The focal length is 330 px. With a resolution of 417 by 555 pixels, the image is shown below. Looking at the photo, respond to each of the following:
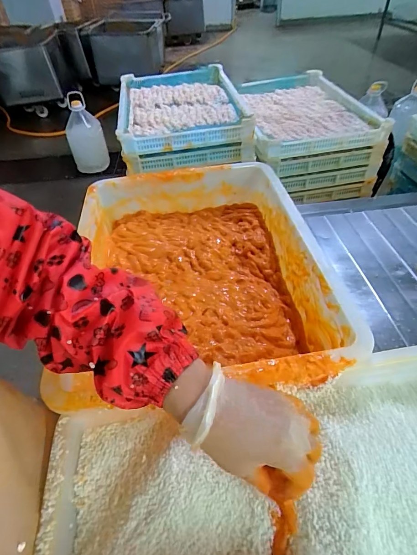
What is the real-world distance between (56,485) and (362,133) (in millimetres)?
1103

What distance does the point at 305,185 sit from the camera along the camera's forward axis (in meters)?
1.07

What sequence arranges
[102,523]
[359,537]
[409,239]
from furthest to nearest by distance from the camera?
1. [409,239]
2. [102,523]
3. [359,537]

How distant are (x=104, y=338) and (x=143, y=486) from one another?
17.0 centimetres

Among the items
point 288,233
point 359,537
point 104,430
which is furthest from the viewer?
point 288,233

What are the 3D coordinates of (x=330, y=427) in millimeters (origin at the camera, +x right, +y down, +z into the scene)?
(130, 159, 351)

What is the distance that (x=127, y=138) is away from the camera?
89.6 centimetres

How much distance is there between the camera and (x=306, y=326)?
21.09 inches

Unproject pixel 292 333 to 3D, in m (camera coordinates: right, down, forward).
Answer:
(0.137, 0.091, 0.538)

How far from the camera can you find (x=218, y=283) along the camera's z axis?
594 mm

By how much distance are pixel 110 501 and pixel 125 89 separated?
127.9 cm

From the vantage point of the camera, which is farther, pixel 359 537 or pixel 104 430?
pixel 104 430

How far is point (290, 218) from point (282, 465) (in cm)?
41.4

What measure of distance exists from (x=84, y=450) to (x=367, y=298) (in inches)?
20.76

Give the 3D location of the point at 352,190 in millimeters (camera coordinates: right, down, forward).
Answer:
(492, -297, 1133)

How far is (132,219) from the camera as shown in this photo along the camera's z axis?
0.72 m

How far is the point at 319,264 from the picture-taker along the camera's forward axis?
0.48 m

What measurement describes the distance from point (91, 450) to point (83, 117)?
2.52 meters

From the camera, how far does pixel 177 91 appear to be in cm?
122.6

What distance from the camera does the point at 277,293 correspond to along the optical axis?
1.958 ft

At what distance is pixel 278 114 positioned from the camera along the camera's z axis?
120.4 centimetres

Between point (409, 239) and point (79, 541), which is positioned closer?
point (79, 541)
